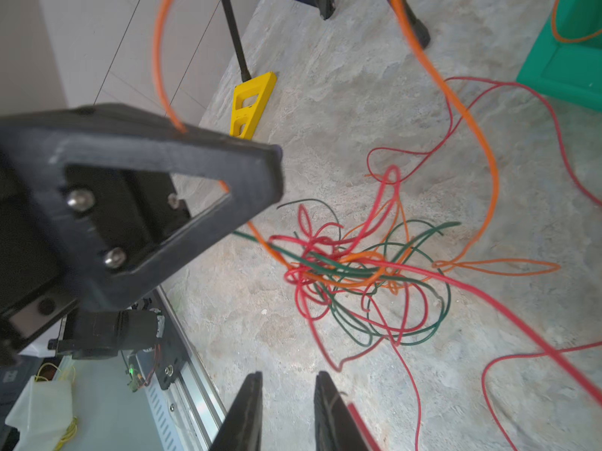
Prompt: Distance between the surface at (38, 83) and the surface at (441, 248) please
Answer in cm. A rough figure will do. Number only.
Response: 71

Prompt: What's the z-distance of the surface at (226, 317) from the camera (cm)? A rough figure will do. Number only.
Response: 37

Prompt: distance camera the surface at (571, 179)
Answer in cm. A rough figure will do. Number only.
Response: 21

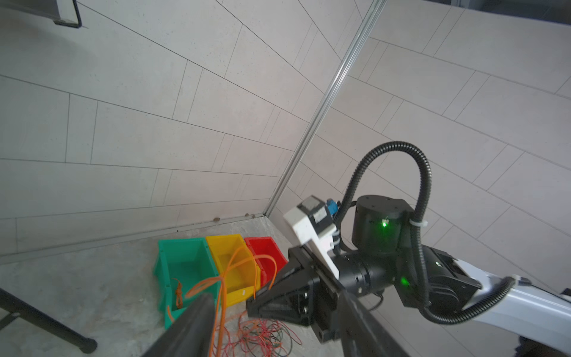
Prompt: Distance between the surface at (327, 231) and the surface at (446, 211) please
Answer in cm. A rough figure will do. Number only.
Response: 60

Prompt: What's the z-distance of the surface at (327, 231) from the camera (cm)? A rough figure will do. Number only.
Response: 22

Prompt: distance camera the surface at (453, 90)
Answer in cm. A rough figure will do. Number only.
Response: 59

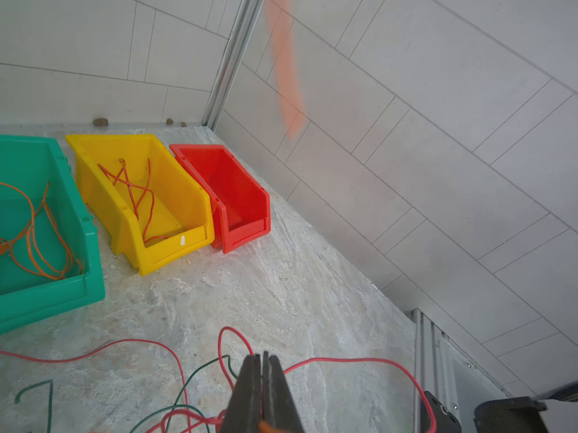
Prompt: Distance between the surface at (175, 327) and the green bin @ (20, 307) please
Answer in cm. A rough figure will do. Number only.
Response: 14

Prompt: What's the z-distance of the yellow bin @ (167, 251) from the camera (cm)? A rough figure will do. Number only.
Response: 28

Prompt: distance camera the green bin @ (20, 307)
Answer in cm. A rough figure will do. Number only.
Response: 17

